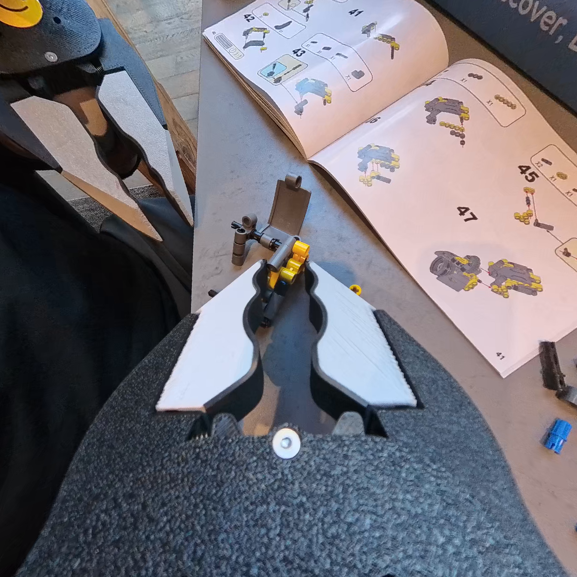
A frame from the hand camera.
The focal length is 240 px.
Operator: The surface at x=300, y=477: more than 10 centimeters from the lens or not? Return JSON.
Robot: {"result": false}
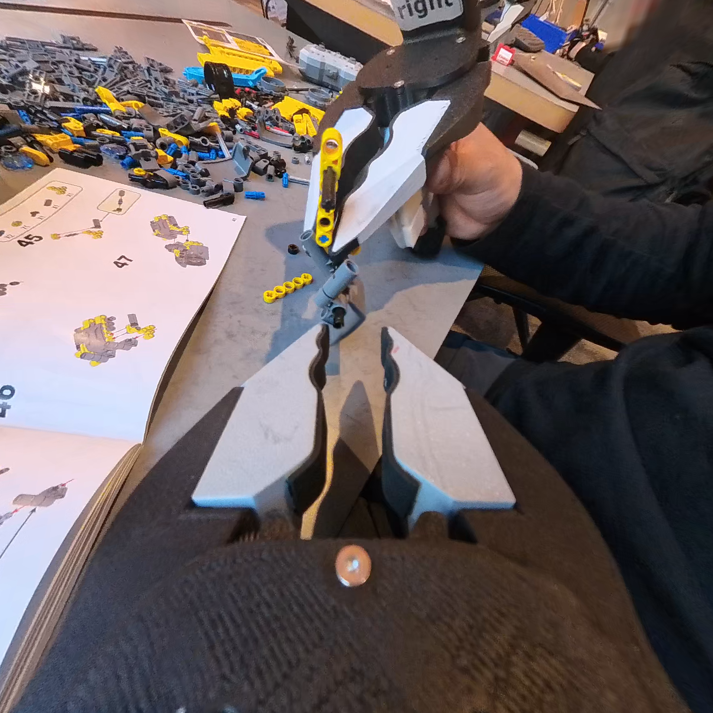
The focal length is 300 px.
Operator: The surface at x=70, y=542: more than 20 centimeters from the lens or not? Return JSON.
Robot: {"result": false}
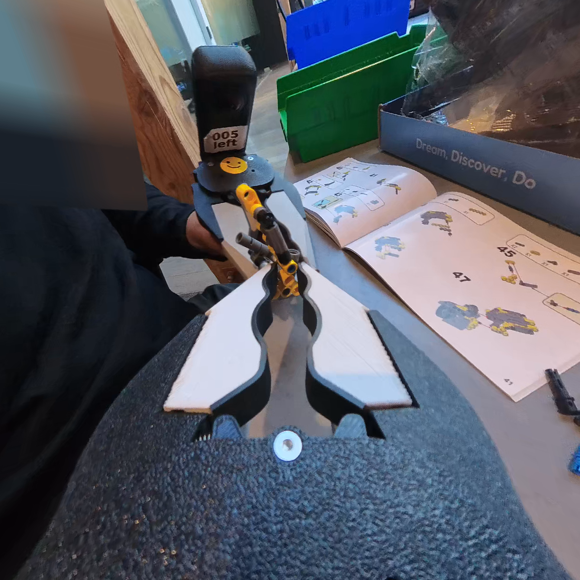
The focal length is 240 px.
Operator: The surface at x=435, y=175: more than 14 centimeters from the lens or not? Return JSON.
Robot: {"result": true}
